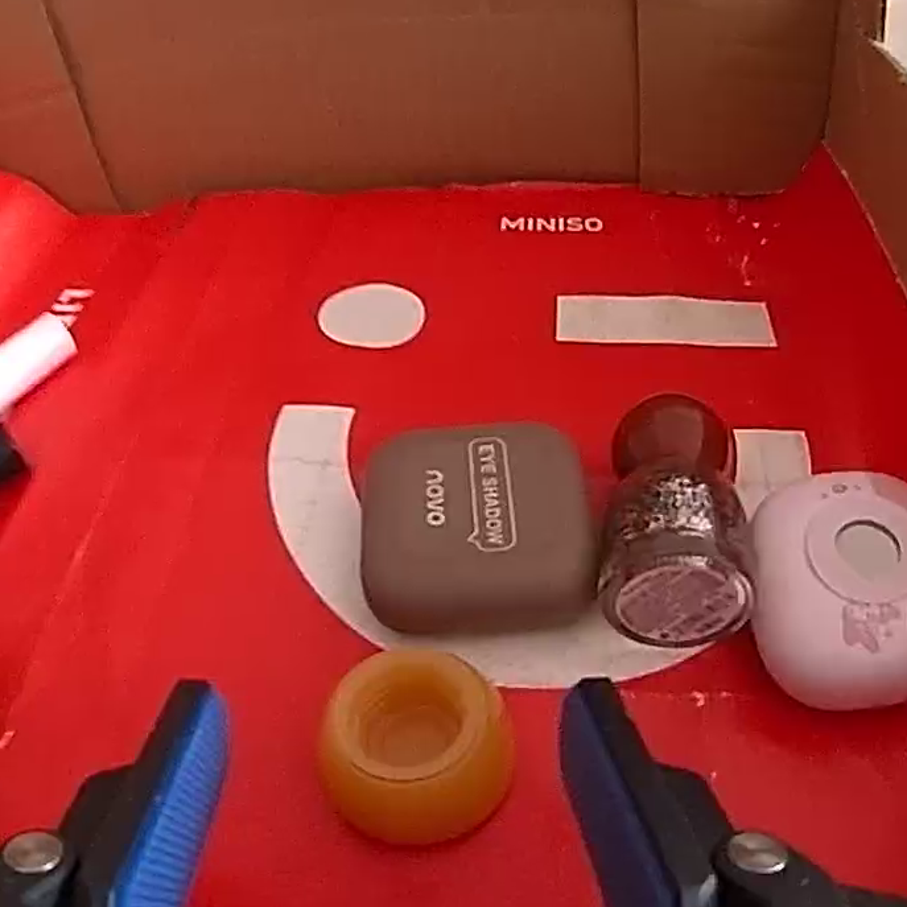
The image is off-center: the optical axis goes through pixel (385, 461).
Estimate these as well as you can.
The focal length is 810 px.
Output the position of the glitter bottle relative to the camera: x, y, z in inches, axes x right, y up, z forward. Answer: (2.1, -0.3, 5.7)
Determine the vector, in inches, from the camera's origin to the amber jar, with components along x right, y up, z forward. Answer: (0.2, -1.7, 5.3)
